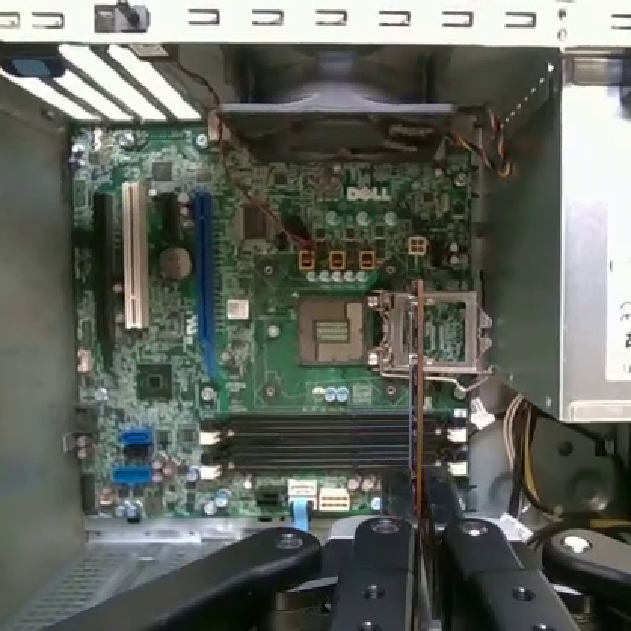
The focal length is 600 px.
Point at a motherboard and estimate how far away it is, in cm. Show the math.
Pixel: (243, 283)
Edges: (78, 321), (485, 323)
Size in the image = √((485 − 78)² + (323 − 321)²) = 407 px
True size ≈ 24.7 cm
Depth = focal length × true size / size in the image = 600 × 24.7 / 407 = 36.4 cm
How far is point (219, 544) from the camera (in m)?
0.380
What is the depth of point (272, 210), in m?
0.362
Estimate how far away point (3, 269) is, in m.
0.298
